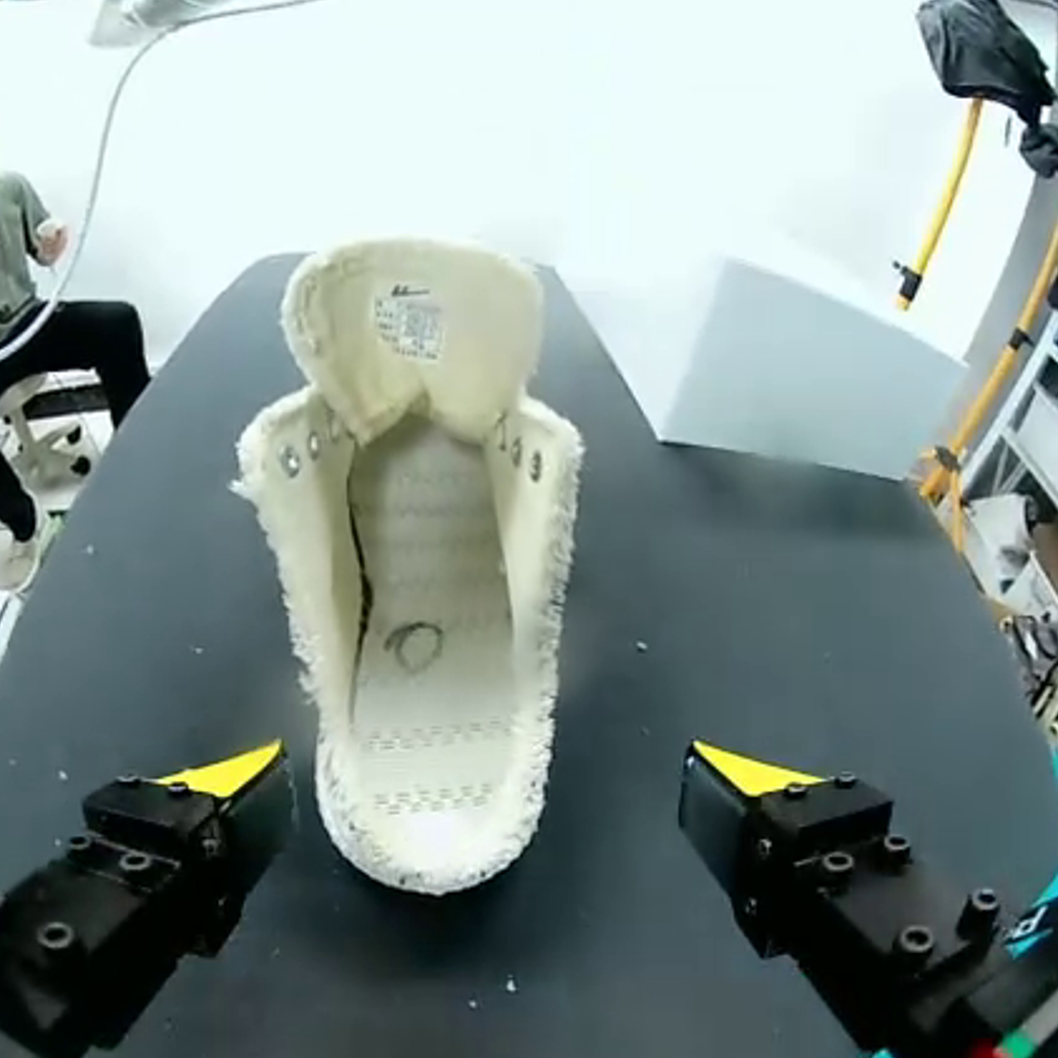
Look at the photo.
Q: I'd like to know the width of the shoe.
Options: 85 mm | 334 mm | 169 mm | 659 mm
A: 85 mm
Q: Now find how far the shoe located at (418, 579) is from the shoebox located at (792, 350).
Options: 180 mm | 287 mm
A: 287 mm
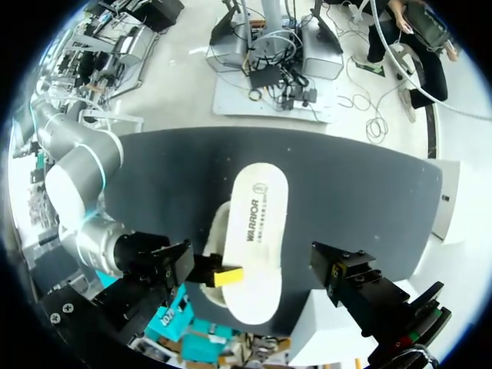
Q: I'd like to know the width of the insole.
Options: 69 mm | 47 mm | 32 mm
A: 69 mm
